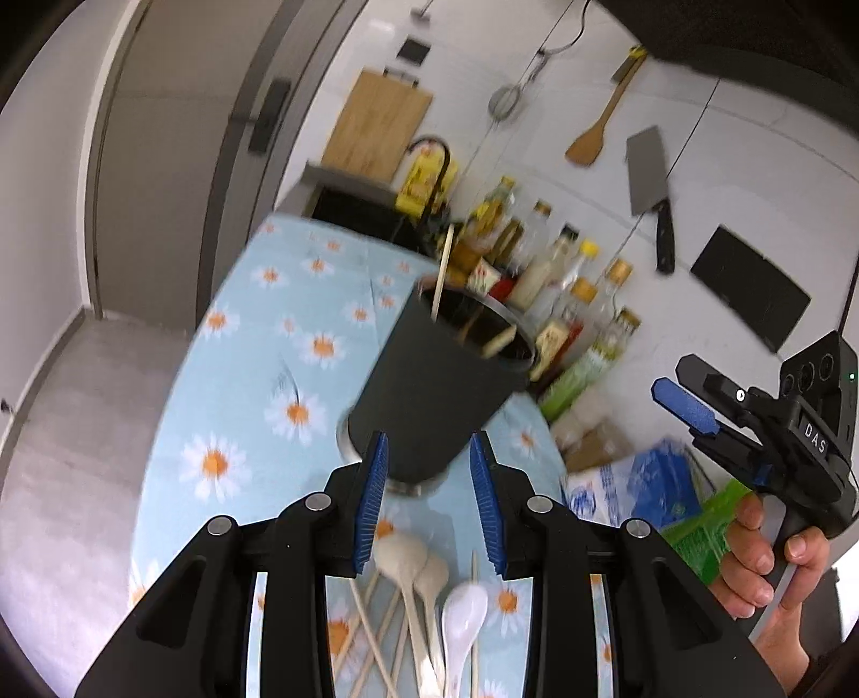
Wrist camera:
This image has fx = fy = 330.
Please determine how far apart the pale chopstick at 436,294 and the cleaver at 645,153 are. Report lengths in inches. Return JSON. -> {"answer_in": 19.6}
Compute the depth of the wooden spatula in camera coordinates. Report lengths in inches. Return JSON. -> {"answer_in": 21.2}
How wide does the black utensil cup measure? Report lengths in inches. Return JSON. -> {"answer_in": 3.7}
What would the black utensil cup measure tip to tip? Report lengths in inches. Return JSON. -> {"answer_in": 7.4}
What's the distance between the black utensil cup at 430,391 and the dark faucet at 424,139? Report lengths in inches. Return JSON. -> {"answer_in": 34.6}
